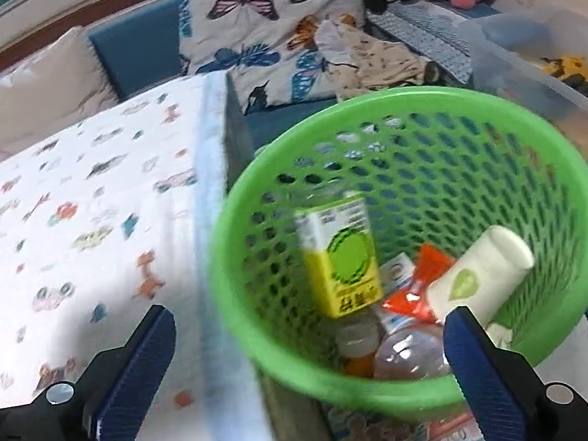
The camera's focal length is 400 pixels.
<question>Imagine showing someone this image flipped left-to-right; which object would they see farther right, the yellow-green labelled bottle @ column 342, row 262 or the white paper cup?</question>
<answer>the yellow-green labelled bottle</answer>
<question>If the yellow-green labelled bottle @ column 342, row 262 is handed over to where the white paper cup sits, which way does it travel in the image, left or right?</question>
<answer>right</answer>
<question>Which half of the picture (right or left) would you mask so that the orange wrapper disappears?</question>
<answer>right</answer>
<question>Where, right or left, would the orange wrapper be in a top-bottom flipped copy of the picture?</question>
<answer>right</answer>
